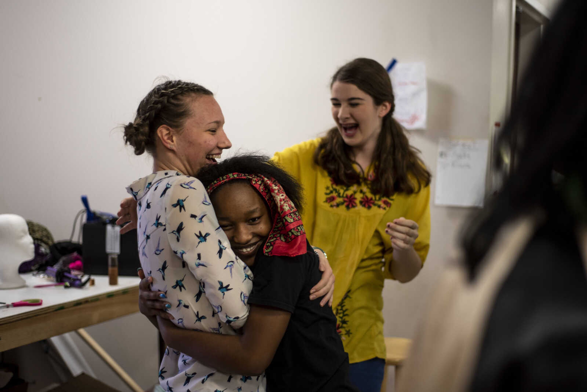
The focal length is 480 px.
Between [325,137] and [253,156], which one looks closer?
[253,156]

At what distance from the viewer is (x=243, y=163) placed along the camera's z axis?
1.08 meters

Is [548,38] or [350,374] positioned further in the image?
[350,374]

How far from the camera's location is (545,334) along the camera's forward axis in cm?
25

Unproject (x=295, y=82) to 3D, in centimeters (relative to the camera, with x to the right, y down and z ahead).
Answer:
(1, -67, 279)

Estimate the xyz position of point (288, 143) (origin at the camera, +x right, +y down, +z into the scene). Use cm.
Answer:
(-3, -31, 281)

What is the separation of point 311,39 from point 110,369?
2308 mm

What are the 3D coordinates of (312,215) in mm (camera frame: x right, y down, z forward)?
(71, 70, 1730)

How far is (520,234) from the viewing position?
0.94 feet

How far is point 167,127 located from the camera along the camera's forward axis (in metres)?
1.11

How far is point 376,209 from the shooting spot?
5.51 feet

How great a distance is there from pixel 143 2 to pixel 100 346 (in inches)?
83.3

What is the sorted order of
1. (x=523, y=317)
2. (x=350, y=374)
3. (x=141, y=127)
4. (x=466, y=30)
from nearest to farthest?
(x=523, y=317) → (x=141, y=127) → (x=350, y=374) → (x=466, y=30)

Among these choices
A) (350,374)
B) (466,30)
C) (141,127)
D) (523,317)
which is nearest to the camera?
(523,317)

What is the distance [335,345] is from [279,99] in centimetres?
201

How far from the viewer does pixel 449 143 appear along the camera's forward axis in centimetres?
256

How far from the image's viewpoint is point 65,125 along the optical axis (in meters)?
2.93

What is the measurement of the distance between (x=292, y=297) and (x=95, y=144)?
2.44 m

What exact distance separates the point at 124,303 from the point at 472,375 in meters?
2.00

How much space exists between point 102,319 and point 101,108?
5.01 feet

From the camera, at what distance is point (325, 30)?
2.74m

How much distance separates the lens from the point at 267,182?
103 centimetres

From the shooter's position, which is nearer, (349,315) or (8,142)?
(349,315)
